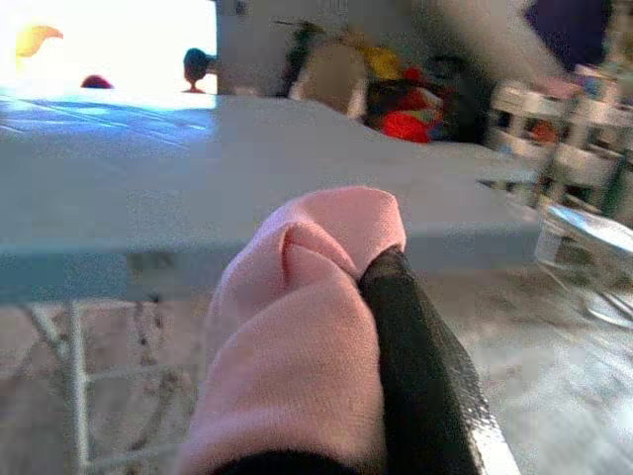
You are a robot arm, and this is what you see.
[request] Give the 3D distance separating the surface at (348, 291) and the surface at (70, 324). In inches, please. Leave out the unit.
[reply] 31
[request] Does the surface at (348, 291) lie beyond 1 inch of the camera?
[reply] Yes
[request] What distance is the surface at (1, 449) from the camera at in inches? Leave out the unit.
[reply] 33
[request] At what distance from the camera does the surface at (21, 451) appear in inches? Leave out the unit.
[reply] 33
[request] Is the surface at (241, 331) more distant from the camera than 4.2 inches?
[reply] No
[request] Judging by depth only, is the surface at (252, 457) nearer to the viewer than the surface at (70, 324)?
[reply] Yes
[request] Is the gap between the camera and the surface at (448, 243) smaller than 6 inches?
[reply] No
